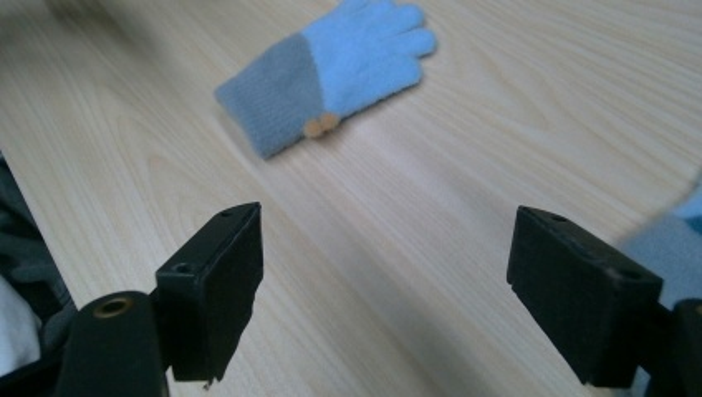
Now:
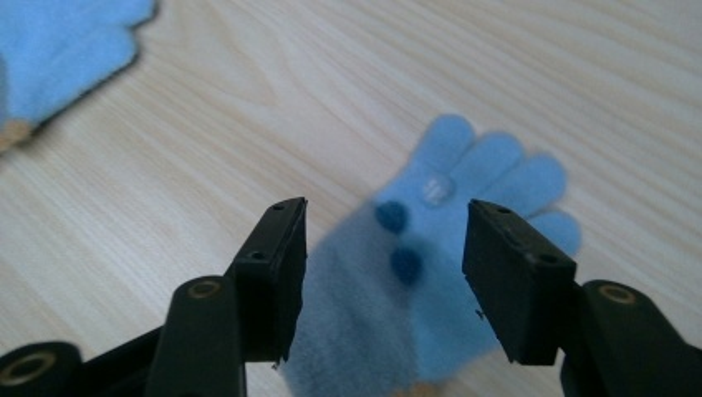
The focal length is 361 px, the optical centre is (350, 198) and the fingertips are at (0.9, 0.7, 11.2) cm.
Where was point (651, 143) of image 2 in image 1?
out of view
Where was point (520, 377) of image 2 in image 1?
out of view
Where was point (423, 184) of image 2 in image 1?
out of view
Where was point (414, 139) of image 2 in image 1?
[693, 170]
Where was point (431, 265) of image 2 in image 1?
out of view
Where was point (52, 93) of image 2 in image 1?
[357, 97]
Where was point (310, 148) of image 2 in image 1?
[587, 167]
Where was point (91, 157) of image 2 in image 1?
[378, 152]
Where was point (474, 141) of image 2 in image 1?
out of view
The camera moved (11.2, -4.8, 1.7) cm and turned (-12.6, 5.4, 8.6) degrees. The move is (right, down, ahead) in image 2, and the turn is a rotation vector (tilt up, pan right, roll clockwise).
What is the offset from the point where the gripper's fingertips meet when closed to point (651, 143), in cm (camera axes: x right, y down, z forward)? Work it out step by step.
In image 1: out of view, so can't triangulate
Depth by eye ≈ 14.9 cm
Right of the camera ≈ 12.6 cm
Down from the camera ≈ -2.3 cm
From the fingertips = (right, down, depth) − fingertips = (12.6, -2.3, 14.9) − (0.9, 0.7, 11.2) = (11.7, -3.0, 3.7) cm
Between the fingers? no
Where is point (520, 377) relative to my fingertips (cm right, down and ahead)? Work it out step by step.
In image 1: out of view, so can't triangulate
Depth by eye ≈ 13.5 cm
Right of the camera = (x − centre x) × depth ÷ focal length = (520 − 350) × 13.5 ÷ 361 = 6.4 cm
Down from the camera = (y − centre y) × depth ÷ focal length = (377 − 198) × 13.5 ÷ 361 = 6.7 cm
From the fingertips = (right, down, depth) − fingertips = (6.4, 6.7, 13.5) − (0.9, 0.7, 11.2) = (5.5, 6.0, 2.3) cm
Between the fingers? no
